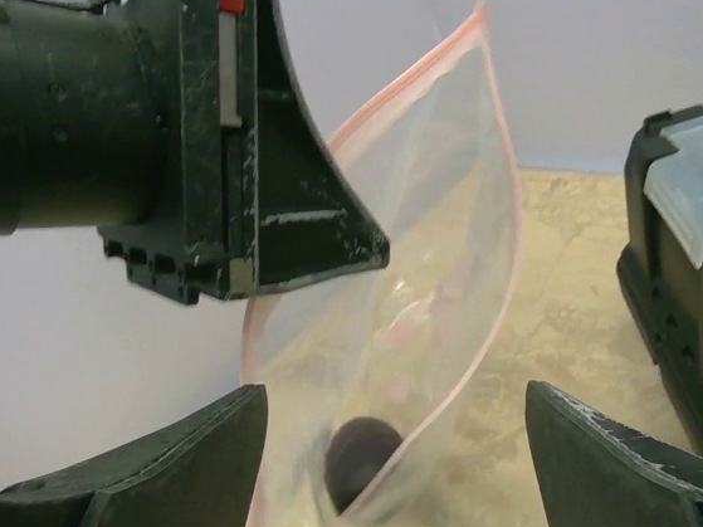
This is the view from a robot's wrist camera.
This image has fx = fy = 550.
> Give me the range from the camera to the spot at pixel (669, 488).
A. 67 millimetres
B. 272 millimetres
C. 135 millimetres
A. 67 millimetres
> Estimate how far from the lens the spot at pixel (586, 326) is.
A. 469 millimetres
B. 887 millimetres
A. 469 millimetres
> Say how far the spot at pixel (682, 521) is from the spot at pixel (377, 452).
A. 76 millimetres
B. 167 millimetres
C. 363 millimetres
C. 363 millimetres
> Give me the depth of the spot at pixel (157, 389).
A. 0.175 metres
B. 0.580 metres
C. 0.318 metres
B. 0.580 metres
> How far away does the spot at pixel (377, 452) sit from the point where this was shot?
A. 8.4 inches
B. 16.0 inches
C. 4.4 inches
B. 16.0 inches
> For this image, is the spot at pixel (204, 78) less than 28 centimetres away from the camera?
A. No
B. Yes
B. Yes
